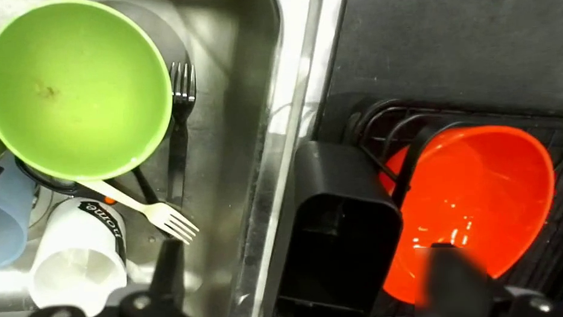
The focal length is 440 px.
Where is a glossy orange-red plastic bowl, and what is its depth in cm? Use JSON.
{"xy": [479, 196], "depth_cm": 34.8}
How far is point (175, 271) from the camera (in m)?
0.132
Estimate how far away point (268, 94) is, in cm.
33.6
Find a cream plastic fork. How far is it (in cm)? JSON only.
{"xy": [163, 216], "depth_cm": 50.3}
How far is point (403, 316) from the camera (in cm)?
36.9
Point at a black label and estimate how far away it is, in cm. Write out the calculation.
Pixel: (91, 207)
Edge pixels: (86, 201), (125, 247)
Apparent span = √((125 − 86)² + (247 − 201)²) = 60 px
Real span ≈ 6.5 cm
Distance = focal length × real span / apparent span = 440 × 6.5 / 60 = 47.7 cm
